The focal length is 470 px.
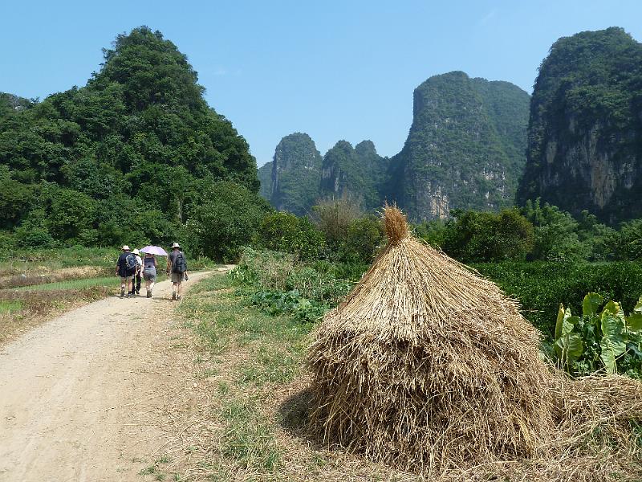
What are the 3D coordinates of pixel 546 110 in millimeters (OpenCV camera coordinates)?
(34786, -20081, 72500)

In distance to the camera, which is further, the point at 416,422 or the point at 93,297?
the point at 93,297

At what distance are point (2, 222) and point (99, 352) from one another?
36473 millimetres

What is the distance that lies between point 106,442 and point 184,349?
128 inches

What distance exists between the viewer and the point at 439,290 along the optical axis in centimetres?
423

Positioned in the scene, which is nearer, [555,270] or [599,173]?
[555,270]

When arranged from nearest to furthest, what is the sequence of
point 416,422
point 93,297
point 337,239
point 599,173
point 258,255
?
1. point 416,422
2. point 93,297
3. point 258,255
4. point 337,239
5. point 599,173

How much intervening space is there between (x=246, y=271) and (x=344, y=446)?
13516 mm

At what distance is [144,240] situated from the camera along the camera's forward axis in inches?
1474

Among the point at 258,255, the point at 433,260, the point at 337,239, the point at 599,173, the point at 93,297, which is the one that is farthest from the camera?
the point at 599,173

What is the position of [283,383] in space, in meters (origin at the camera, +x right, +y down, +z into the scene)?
(-0.46, 1.76, 5.83)

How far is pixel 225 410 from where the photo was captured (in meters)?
5.05

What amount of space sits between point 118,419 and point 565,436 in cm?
438

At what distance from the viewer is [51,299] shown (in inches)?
508

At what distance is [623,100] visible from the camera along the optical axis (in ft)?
196

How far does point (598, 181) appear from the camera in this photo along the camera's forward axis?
6316 cm

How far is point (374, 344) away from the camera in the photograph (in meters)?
3.86

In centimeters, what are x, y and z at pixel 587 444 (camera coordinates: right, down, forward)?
(223, 171, 395)

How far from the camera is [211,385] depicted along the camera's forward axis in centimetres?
598

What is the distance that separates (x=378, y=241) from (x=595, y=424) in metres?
23.5

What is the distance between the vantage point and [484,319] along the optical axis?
13.2 ft

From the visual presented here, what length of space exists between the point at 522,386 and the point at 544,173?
248 ft

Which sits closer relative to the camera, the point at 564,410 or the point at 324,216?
the point at 564,410
